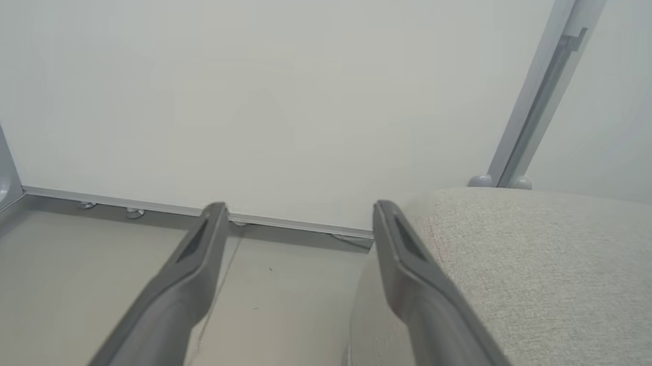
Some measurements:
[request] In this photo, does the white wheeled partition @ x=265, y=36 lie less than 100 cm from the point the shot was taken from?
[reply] Yes
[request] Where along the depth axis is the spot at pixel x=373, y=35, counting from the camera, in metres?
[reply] 0.578 m
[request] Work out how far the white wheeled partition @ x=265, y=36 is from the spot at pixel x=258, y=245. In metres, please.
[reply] 0.448 m
